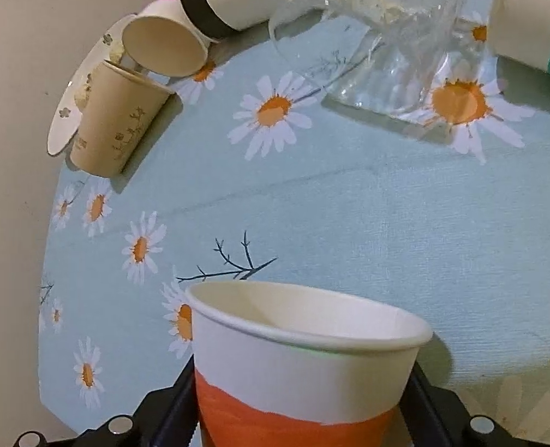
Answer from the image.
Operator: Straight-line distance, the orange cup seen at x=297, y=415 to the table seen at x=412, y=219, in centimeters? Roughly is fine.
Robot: ~10 centimeters
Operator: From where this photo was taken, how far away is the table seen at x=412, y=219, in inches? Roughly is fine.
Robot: ~5 inches
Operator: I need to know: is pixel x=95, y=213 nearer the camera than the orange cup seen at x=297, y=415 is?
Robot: no
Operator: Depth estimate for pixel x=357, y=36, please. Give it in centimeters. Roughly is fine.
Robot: ~17 centimeters
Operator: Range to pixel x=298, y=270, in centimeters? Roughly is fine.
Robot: ~15 centimeters
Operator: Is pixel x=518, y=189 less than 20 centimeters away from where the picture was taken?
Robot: yes
